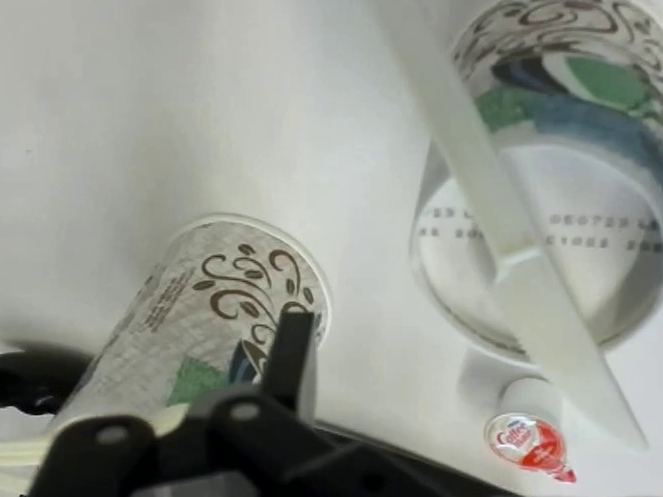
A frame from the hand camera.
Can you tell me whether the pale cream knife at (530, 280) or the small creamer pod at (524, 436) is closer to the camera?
pale cream knife

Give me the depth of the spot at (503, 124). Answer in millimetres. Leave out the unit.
170

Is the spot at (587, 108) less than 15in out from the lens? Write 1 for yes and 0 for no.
1

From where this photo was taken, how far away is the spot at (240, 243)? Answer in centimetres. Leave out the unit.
31.7

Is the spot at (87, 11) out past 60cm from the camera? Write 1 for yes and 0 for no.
0

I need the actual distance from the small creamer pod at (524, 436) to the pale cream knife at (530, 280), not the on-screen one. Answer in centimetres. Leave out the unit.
16.5

